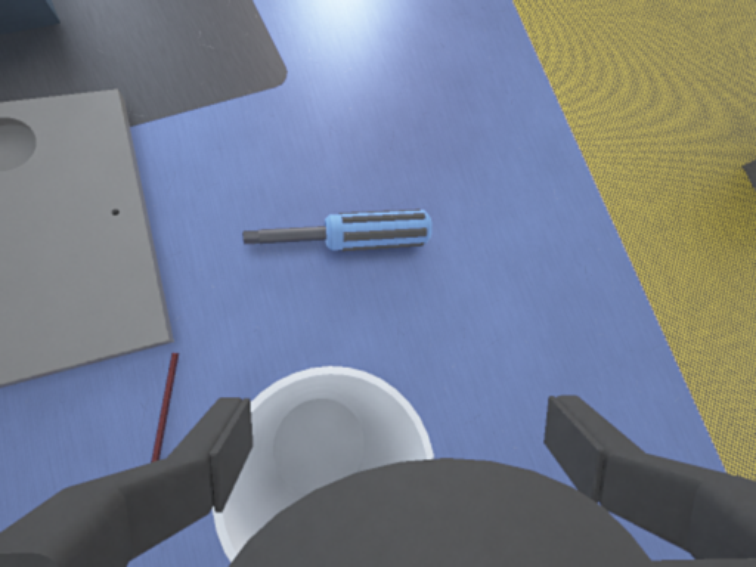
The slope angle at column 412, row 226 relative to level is 10 degrees.
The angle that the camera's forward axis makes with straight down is 18 degrees.
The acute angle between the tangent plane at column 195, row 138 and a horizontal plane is 0 degrees.
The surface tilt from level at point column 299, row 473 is 0 degrees.
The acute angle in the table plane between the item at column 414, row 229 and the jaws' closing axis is 7 degrees.
